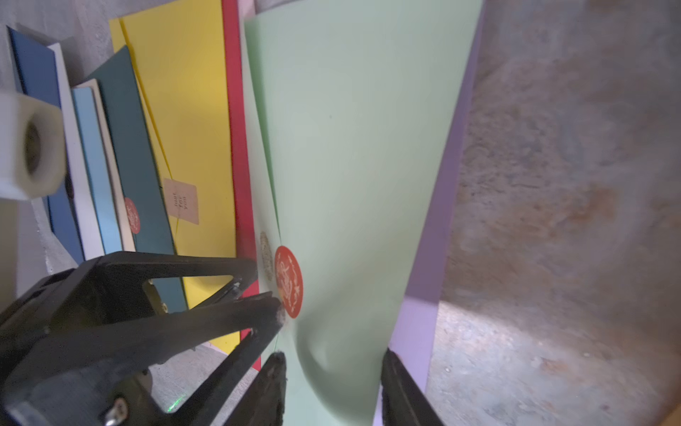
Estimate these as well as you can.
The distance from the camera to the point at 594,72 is 76 mm.
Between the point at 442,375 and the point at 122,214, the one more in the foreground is the point at 442,375.
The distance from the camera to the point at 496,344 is 107 mm.
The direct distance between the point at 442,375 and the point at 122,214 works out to 285 mm.
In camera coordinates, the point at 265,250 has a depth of 146 mm.
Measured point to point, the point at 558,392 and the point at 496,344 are 28 mm apart.
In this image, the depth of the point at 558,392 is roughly 101 mm.
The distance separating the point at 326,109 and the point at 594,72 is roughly 89 mm.
